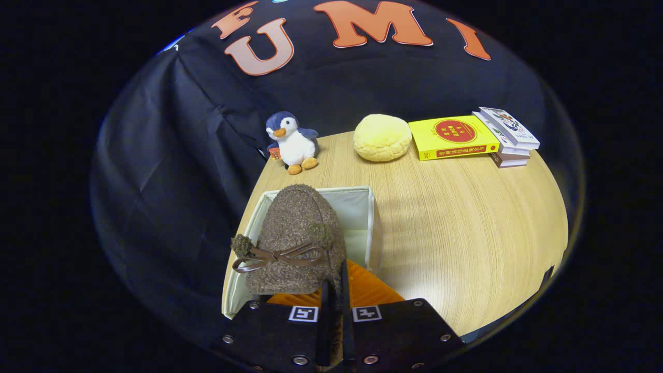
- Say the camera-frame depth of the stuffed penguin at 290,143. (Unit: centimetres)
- around 50.2 centimetres
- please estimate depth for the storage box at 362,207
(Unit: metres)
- around 0.266 metres
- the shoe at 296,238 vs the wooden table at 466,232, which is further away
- the wooden table
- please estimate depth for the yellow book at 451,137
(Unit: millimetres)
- around 393 millimetres
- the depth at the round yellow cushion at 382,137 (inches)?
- around 16.0 inches
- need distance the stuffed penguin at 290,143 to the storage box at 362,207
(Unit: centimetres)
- around 36.5 centimetres
